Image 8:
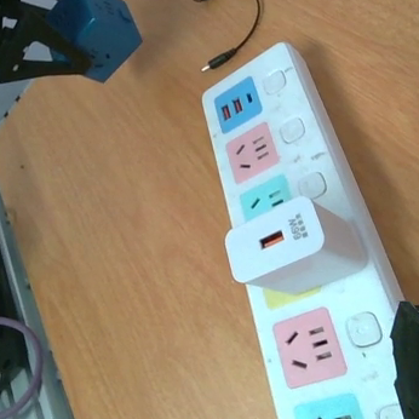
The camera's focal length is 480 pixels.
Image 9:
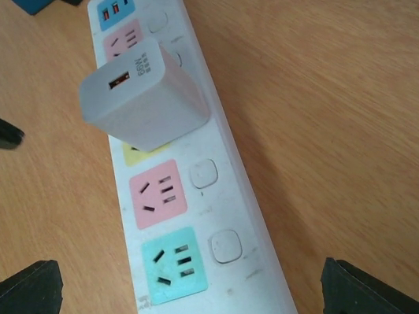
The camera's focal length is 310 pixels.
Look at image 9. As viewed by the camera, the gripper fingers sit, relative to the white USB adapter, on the right.
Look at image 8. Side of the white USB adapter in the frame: right.
